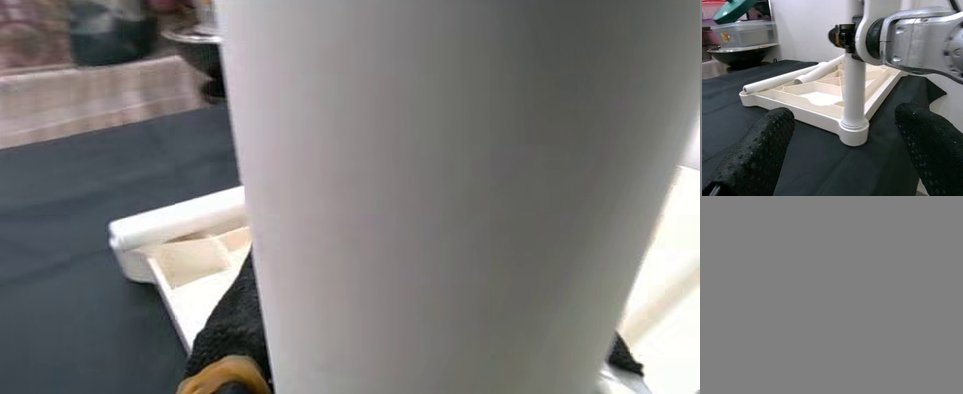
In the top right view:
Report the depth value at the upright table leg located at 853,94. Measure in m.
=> Around 0.271 meters
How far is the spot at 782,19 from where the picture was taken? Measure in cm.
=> Around 90.5 centimeters
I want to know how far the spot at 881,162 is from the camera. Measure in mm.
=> Around 267 millimeters
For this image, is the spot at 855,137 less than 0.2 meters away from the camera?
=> Nope
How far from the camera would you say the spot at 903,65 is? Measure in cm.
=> Around 16.8 centimeters
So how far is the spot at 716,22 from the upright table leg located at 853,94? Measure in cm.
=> Around 95.8 centimeters
